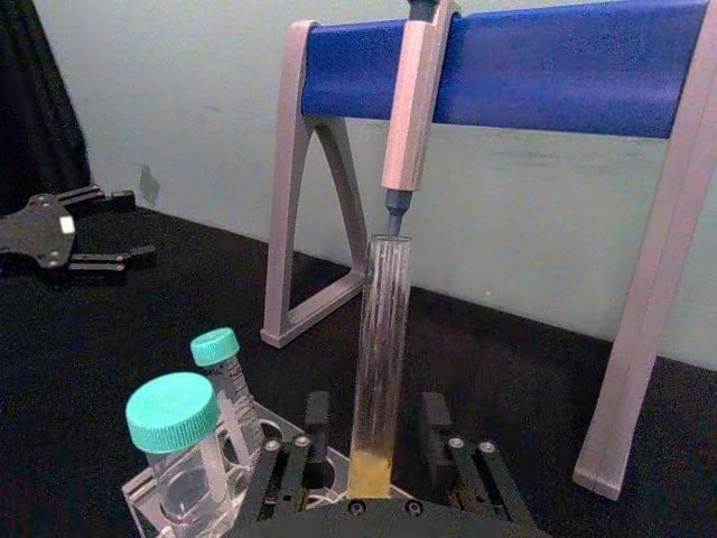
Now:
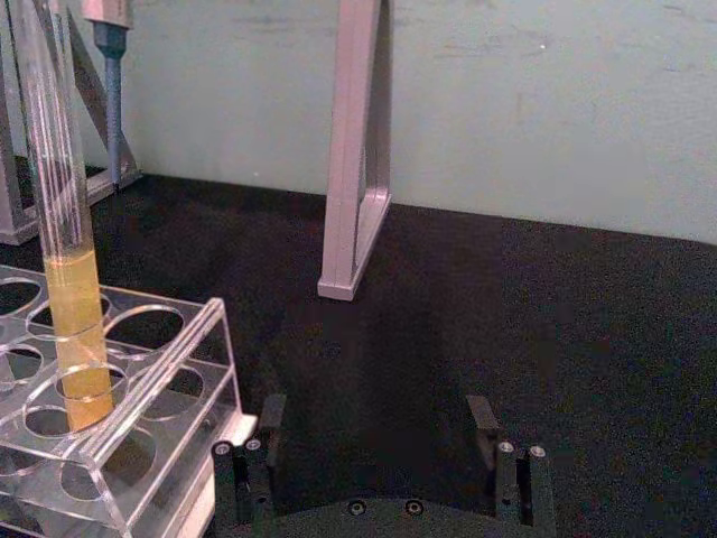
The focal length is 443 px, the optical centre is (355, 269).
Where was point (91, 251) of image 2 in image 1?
[387, 457]
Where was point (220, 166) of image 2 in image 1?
[452, 280]
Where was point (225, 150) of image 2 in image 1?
[461, 267]
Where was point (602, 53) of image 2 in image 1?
out of view
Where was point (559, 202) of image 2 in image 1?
out of view
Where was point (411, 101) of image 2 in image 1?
[697, 248]
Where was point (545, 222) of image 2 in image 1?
out of view
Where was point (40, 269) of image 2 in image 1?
[297, 379]
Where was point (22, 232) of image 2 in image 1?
[284, 337]
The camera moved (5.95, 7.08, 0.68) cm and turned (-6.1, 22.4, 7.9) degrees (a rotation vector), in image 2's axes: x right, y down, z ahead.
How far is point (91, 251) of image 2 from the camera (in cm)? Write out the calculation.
In image 1: (387, 457)
Lens distortion: small
With the camera's turn undone = (387, 457) rotated by (6.1, -22.4, -7.9) degrees = (235, 415)
Parallax in y = 415 - 251 = 164 px
Pixels from centre = 415 - 269 = 146 px
Depth = (focal length * move down - pixels from centre * move ahead) / parallax = (443 * 7.08 - 146 * 0.68) / 164 = (3136.44 - 99.28) / 164 = 3037.16 / 164 = 18.5 cm
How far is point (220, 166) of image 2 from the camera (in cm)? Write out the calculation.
In image 1: (452, 280)
Lens distortion: small
With the camera's turn undone = (452, 280) rotated by (6.1, -22.4, -7.9) degrees = (274, 231)
Parallax in y = 231 - 166 = 65 px
Pixels from centre = 231 - 269 = -38 px
Depth = (focal length * move down - pixels from centre * move ahead) / parallax = (443 * 7.08 - (-38) * 0.68) / 65 = (3136.44 - (-25.84)) / 65 = 3162.28 / 65 = 48.7 cm
